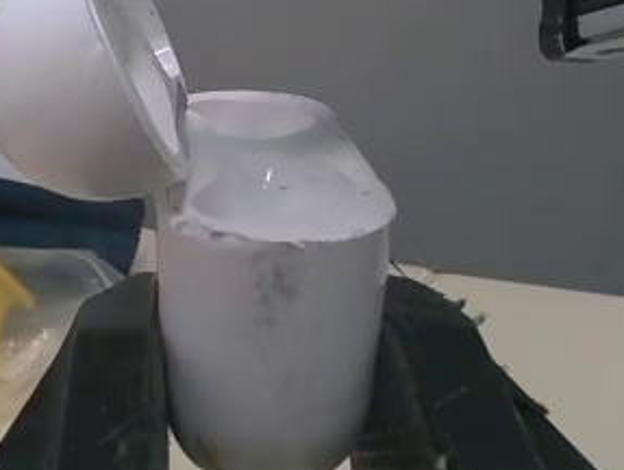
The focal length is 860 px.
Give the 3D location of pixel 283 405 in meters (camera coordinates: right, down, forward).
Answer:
(-0.003, 0.015, 0.075)

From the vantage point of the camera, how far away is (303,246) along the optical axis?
0.228ft

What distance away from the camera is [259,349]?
2.85 inches

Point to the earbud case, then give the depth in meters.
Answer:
[275,331], 0.072 meters

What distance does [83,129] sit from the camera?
70 millimetres

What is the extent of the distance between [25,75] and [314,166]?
0.026 metres

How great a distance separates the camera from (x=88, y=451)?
0.064 meters

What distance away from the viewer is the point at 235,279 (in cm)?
7.0

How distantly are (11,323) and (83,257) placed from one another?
65mm

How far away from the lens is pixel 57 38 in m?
0.067

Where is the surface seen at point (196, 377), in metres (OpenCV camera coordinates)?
(-0.010, 0.013, 0.076)

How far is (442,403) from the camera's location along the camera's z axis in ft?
0.233

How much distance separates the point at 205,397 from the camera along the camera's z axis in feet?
0.249

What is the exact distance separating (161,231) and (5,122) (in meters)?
0.017
